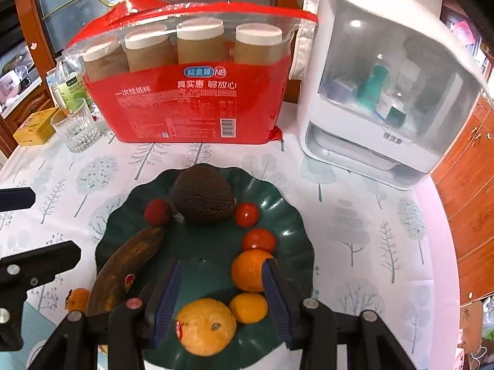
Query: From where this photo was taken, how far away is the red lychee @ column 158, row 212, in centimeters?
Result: Its depth is about 23 cm.
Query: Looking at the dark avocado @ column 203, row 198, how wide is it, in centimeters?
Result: The dark avocado @ column 203, row 198: about 6 cm.
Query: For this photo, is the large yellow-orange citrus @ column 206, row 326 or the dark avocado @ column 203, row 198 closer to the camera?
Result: The large yellow-orange citrus is closer to the camera.
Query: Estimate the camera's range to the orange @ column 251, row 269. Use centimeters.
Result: I'd estimate 18 cm.
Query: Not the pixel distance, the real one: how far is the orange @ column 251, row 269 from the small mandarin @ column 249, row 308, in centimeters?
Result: About 4 cm, straight-line.
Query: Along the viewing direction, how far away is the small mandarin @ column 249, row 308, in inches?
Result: I'd say 7 in.
